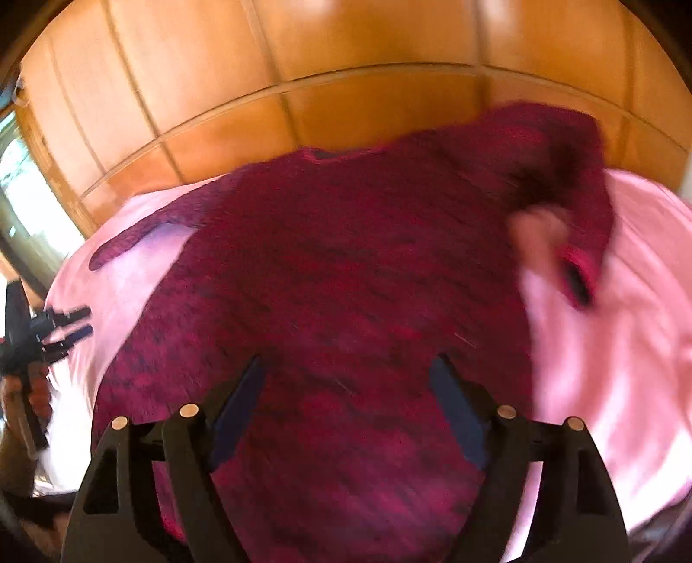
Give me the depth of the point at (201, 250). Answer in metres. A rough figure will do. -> 0.25 m
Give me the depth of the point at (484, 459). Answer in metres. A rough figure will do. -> 0.06 m
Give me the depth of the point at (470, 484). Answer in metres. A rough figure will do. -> 0.11 m
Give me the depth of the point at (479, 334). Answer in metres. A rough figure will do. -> 0.16 m
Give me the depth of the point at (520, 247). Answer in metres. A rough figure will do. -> 0.19 m
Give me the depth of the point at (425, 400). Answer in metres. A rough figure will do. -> 0.14 m
